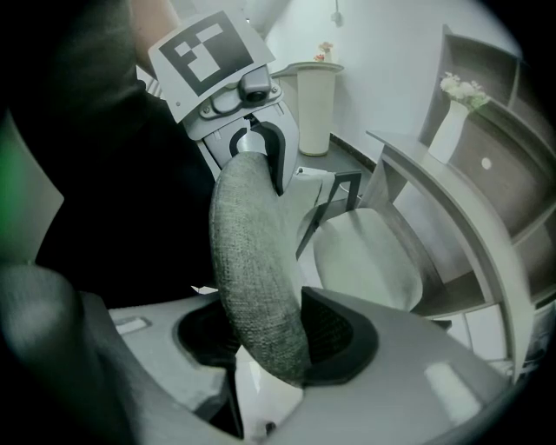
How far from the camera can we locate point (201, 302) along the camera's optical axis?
0.065m

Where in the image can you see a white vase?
(451,121)

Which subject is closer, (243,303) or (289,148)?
(243,303)

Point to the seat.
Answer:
[366, 253]

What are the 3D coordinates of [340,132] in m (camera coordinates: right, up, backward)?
(0.677, 0.959, -1.173)

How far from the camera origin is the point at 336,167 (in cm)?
101.8

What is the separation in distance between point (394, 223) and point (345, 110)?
1153mm

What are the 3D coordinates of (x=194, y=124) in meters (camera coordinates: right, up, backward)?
(-0.089, 0.103, -0.106)

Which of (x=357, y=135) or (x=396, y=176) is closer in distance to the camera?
(x=396, y=176)

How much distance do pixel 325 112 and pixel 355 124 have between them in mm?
334

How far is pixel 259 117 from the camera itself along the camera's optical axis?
119 millimetres

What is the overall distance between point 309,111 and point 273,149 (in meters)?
1.104

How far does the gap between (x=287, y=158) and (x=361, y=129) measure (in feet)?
4.154

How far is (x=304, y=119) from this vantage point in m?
0.948

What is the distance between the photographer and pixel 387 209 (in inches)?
26.55

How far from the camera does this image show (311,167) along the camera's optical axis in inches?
41.31

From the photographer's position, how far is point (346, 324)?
5.1 cm

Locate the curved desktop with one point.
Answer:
[451, 201]

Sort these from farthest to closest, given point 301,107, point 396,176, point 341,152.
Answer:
1. point 341,152
2. point 301,107
3. point 396,176

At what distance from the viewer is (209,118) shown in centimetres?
10.6
